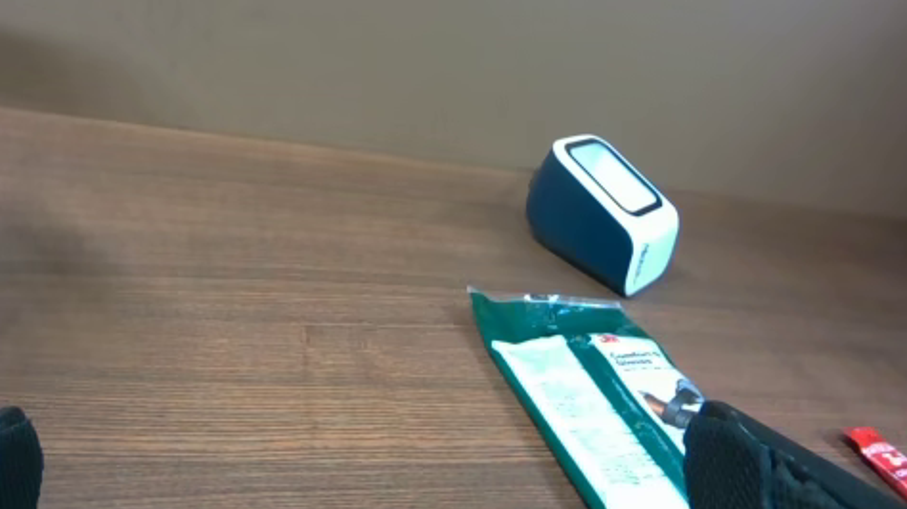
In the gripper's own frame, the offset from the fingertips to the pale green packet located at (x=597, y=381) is 14.4 cm to the right, 18.4 cm down and 22.9 cm forward.
